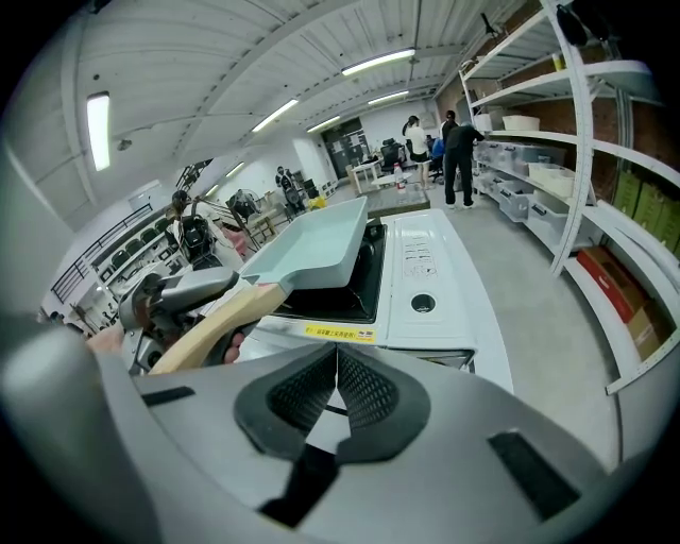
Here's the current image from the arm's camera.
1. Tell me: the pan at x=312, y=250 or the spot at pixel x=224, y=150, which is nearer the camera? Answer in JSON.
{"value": "pan at x=312, y=250"}
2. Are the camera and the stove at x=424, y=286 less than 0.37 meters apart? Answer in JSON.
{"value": true}
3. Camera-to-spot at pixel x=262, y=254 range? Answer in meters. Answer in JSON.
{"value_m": 0.25}
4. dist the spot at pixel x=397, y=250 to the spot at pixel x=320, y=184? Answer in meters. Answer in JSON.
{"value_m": 5.77}
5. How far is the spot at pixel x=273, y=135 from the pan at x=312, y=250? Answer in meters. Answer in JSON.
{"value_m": 5.75}
